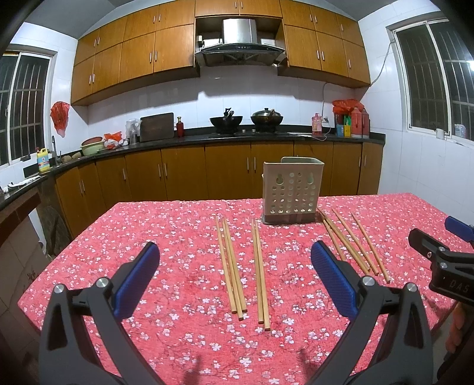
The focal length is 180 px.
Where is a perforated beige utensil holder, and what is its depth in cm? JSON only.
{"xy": [292, 182], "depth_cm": 37.3}
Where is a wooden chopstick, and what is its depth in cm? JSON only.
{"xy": [363, 230], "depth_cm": 34.0}
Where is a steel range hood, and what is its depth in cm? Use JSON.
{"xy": [239, 47], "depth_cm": 126.0}
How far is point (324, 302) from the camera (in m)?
0.195
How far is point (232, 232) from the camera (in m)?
0.385
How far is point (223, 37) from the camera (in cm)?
132.6
